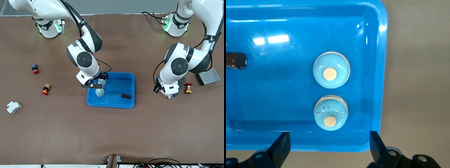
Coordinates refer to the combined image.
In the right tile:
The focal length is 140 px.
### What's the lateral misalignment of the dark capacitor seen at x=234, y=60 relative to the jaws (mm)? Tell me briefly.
About 160 millimetres left.

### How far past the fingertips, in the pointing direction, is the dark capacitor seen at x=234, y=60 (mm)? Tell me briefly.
Around 71 millimetres forward.

